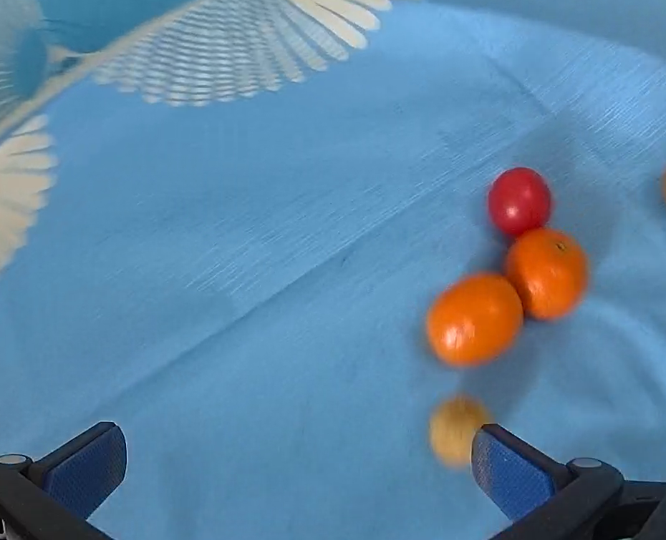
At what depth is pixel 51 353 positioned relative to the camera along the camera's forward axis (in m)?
0.26

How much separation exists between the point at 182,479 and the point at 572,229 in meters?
0.21

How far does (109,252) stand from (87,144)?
8.5cm

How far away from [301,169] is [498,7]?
17.3 cm

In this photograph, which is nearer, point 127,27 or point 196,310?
point 196,310

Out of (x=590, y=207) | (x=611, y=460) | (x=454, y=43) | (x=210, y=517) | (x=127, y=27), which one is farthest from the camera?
(x=127, y=27)

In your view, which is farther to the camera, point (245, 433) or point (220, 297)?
point (220, 297)

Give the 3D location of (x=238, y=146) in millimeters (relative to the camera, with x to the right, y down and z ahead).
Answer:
(-52, -69, 289)

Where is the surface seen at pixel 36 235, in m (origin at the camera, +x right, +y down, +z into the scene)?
(-0.183, -0.024, 0.294)

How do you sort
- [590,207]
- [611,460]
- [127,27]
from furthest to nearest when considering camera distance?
1. [127,27]
2. [590,207]
3. [611,460]

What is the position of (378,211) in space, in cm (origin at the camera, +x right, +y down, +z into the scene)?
(2.2, -2.8, 25.5)

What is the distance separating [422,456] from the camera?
20.3cm

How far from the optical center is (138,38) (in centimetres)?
32.3

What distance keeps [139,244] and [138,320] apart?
0.04 metres

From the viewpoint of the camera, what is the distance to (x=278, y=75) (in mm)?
307

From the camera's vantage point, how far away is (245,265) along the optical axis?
25.6 centimetres

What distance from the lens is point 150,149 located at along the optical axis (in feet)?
0.99

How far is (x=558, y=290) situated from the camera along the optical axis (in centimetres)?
20.4

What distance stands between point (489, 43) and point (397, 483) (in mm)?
238

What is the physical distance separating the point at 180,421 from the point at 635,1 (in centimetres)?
38.9

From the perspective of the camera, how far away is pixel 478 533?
0.603ft

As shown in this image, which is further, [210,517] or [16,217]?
[16,217]

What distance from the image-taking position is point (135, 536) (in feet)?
0.68
